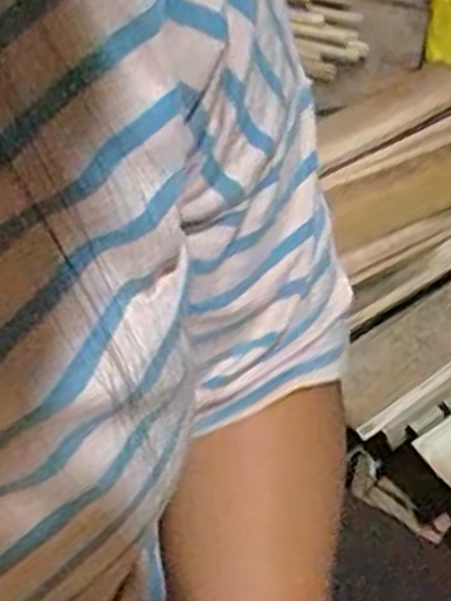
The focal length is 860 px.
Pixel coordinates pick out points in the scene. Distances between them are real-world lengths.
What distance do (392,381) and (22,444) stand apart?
1.393 feet

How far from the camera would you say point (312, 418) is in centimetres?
35.7

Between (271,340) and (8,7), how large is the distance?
17.5 cm

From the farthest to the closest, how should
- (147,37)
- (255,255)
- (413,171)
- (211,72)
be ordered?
(413,171) → (255,255) → (211,72) → (147,37)

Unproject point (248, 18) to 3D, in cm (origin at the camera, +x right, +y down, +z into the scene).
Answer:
(0.7, -8.4, 26.3)

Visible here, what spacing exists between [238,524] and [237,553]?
0.036ft

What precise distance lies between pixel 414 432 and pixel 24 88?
43.9 cm

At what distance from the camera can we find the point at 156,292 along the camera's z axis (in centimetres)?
25.2

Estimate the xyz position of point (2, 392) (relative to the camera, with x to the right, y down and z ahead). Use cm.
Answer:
(-5.1, 2.2, 20.2)

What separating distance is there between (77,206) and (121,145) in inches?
0.89

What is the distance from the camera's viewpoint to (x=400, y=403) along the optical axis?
592mm

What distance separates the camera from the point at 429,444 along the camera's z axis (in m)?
0.56

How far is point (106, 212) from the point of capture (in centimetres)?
22.2

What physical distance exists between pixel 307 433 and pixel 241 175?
121 mm

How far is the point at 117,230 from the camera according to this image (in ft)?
0.75

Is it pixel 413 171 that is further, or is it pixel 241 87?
pixel 413 171

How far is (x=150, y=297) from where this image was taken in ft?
0.82

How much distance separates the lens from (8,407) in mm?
204

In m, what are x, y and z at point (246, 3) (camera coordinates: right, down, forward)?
(0.007, -0.087, 0.262)

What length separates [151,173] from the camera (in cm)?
23.6

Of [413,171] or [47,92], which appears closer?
[47,92]

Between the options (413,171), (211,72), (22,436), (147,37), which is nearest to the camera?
(22,436)
